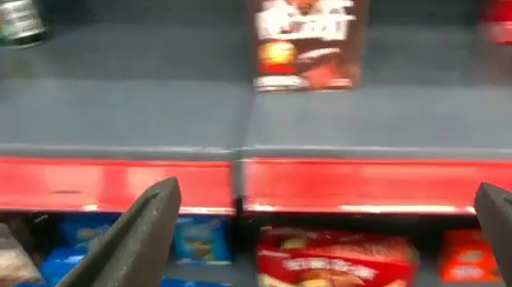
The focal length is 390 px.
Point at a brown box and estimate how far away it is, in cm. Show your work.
Pixel: (306, 22)
Edges: (252, 41), (363, 41)
Size in the image = 363 − 252 = 111 px
Real size ≈ 10.0 cm
Distance = focal length × real size / size in the image = 390 × 10.0 / 111 = 35.1 cm
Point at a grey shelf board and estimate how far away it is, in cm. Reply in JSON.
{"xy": [444, 104], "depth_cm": 35.9}
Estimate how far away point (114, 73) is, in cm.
40.2
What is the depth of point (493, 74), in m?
0.406
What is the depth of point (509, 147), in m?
0.300
